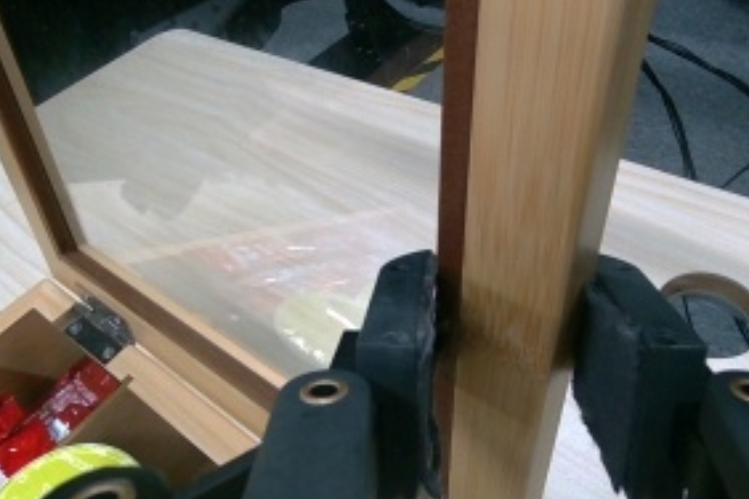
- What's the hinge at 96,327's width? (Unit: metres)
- 0.018 metres
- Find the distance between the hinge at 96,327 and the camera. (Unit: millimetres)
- 227 millimetres
